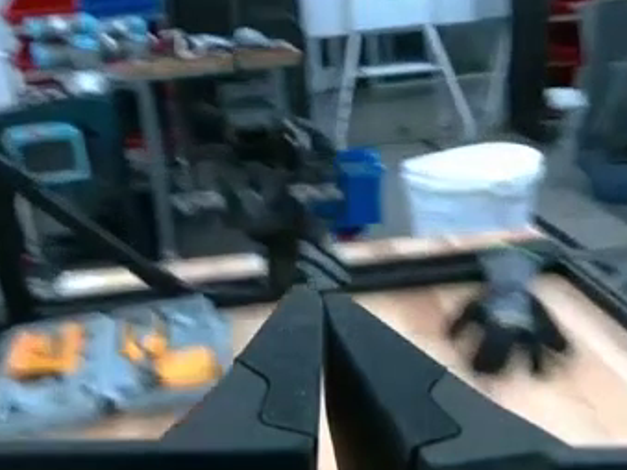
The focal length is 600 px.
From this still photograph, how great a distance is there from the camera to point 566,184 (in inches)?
87.25

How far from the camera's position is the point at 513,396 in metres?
0.574

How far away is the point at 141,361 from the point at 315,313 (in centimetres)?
58.8

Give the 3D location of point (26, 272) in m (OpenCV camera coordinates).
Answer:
(-0.375, 0.050, 0.753)

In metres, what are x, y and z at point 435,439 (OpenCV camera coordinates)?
(0.012, 0.020, 0.061)

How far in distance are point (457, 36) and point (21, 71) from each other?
125.64 inches

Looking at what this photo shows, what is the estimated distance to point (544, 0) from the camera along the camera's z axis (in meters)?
3.976

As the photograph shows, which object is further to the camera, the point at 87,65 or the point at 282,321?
the point at 87,65

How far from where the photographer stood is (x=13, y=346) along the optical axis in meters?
0.684

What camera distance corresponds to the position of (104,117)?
7.743 ft

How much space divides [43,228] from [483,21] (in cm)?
364.2

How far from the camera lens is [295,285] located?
791 millimetres

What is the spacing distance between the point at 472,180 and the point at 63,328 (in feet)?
4.368

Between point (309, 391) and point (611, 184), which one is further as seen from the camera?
point (611, 184)

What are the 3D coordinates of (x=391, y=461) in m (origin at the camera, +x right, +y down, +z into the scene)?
(0.008, 0.025, 0.068)

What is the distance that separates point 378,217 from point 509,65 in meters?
2.528

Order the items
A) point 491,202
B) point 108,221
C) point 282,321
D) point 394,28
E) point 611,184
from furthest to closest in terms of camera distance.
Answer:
point 394,28, point 108,221, point 611,184, point 491,202, point 282,321

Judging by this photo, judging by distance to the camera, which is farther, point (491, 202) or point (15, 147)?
point (15, 147)

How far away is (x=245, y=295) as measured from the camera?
0.779 metres

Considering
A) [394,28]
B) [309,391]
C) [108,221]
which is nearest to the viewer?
[309,391]

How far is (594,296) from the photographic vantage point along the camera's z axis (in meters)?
0.732

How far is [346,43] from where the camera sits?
4542 mm

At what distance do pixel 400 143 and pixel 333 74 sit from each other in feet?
2.417
